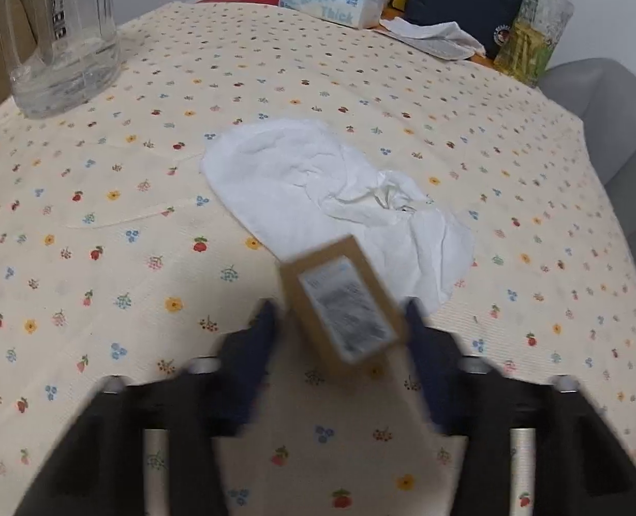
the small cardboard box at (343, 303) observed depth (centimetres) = 10.7
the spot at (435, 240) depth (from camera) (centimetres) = 14.7
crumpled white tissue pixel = (332, 199)
